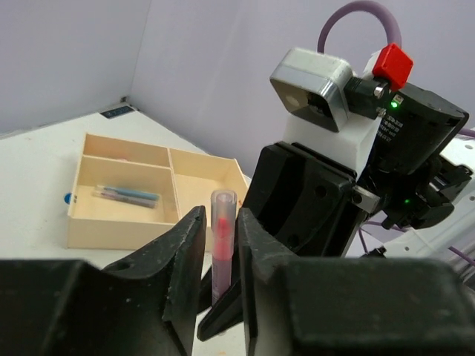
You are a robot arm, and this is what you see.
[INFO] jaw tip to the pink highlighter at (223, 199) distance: 1.3 centimetres.
